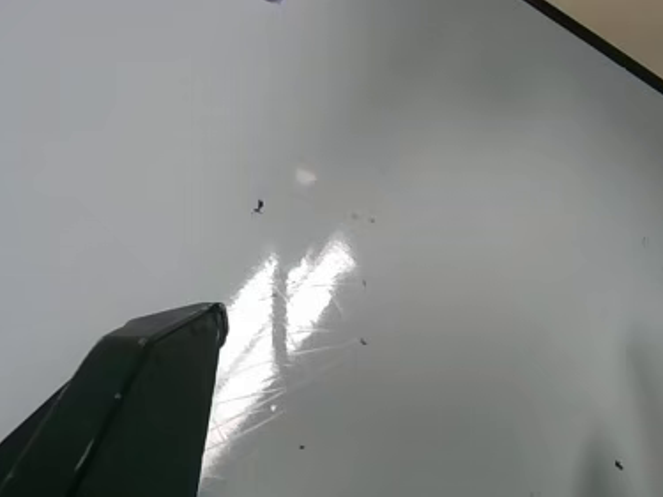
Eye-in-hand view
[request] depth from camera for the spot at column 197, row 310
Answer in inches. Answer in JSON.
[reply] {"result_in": 3.8}
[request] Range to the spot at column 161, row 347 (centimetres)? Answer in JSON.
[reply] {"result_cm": 8.1}
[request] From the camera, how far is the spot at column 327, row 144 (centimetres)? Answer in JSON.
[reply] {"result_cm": 14.1}
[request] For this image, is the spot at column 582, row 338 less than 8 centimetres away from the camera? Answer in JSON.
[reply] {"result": false}
